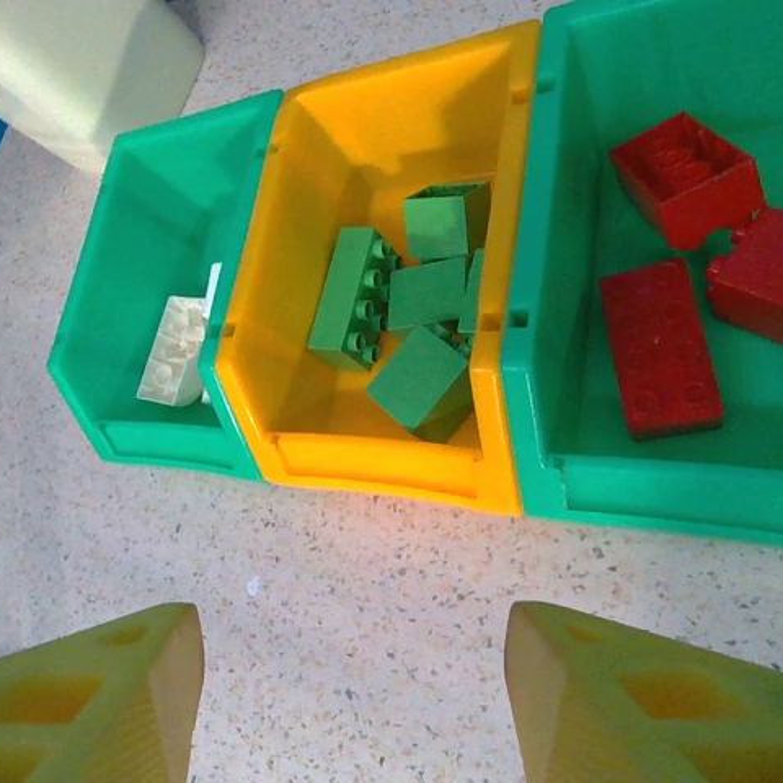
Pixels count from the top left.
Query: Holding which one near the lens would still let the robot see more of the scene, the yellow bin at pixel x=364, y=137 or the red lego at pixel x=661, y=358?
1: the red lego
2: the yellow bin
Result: 1
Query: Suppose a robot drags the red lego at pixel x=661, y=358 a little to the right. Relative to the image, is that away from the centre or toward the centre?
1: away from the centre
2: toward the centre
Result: 1
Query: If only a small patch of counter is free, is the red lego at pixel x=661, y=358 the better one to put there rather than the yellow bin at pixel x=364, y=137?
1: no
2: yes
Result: 2
